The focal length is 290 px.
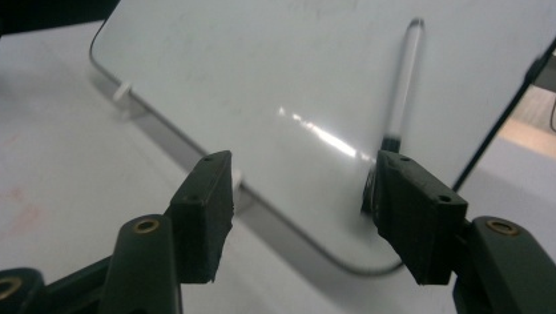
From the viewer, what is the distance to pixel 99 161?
25.7cm

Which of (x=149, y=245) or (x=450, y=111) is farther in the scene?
(x=450, y=111)

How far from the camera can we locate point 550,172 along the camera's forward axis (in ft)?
0.921

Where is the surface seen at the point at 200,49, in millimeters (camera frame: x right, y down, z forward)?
(-70, -97, 260)

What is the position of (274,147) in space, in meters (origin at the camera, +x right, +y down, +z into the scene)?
(-0.002, -0.007, 0.201)

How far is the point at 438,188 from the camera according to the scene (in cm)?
7.6

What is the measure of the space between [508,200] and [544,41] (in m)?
0.154

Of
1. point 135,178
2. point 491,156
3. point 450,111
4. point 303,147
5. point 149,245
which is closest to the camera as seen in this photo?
point 149,245

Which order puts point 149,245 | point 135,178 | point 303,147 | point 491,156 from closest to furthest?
point 149,245, point 303,147, point 135,178, point 491,156

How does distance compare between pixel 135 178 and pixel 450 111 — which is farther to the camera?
pixel 135 178

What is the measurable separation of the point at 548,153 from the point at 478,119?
26.8 cm

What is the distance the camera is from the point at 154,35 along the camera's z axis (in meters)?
0.294

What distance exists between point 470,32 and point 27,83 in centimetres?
45.2

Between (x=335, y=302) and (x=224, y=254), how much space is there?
79mm

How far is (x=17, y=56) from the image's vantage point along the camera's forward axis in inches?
15.41

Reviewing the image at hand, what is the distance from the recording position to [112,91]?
1.134 feet

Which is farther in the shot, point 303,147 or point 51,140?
point 51,140

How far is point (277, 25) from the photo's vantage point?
0.230 metres

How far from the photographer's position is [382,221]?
9.5 cm

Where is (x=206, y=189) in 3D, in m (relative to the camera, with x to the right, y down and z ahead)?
(-0.019, 0.009, 0.077)

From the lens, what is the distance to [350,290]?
0.184 metres

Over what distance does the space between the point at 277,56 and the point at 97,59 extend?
0.234 meters

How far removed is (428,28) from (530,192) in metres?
0.192
